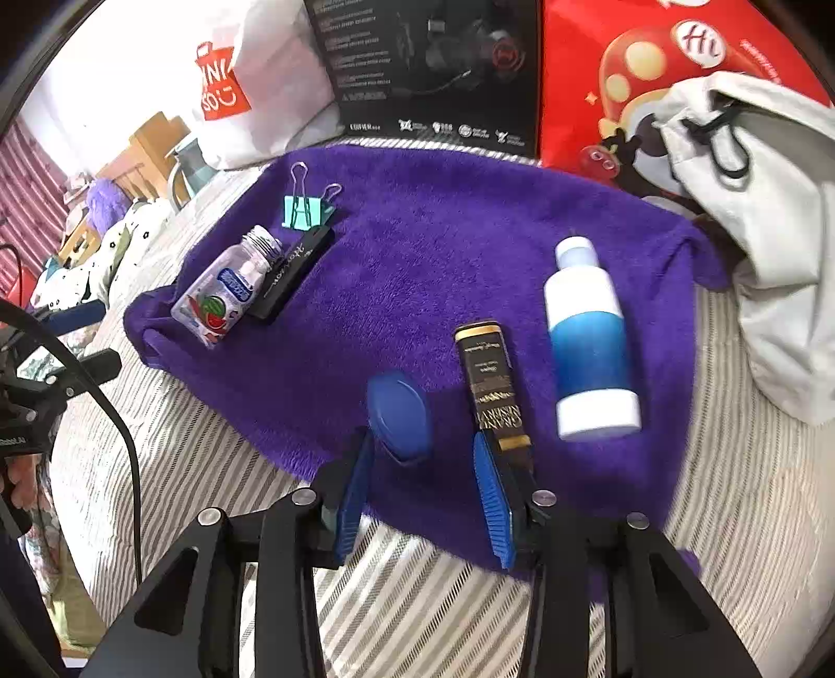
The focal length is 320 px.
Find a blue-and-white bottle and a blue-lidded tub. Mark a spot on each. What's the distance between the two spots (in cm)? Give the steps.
Blue-and-white bottle: at (589, 339), depth: about 11.9 cm
Blue-lidded tub: at (398, 417), depth: about 11.9 cm
Difference in the image plane: about 8.3 cm
Depth difference = 11.9 - 11.9 = 0.0 cm
Straight-line distance = sqrt(difference in the image plane^2 + depth difference^2) = sqrt(8.3^2 + 0.0^2) = 8.3 cm
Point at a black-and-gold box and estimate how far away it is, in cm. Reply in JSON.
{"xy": [490, 386], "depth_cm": 14.1}
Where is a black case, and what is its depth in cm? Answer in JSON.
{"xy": [293, 276], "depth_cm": 19.2}
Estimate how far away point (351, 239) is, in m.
0.210
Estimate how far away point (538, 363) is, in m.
0.152
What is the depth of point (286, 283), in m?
0.190
